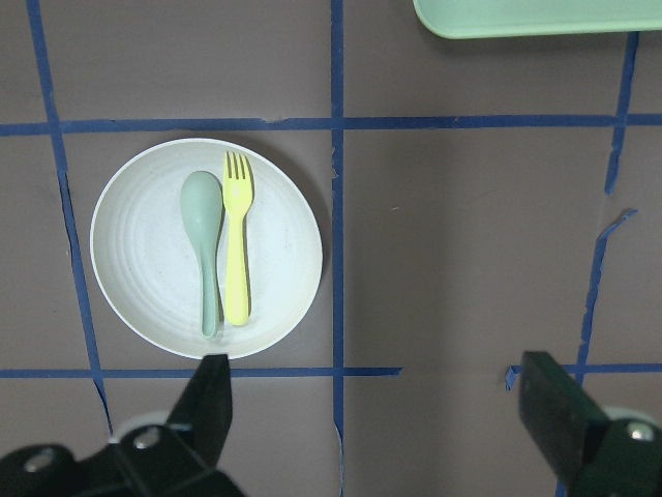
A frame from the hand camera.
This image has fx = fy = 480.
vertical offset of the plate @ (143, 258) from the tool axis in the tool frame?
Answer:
0.030 m down
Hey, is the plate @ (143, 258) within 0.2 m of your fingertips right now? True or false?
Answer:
False
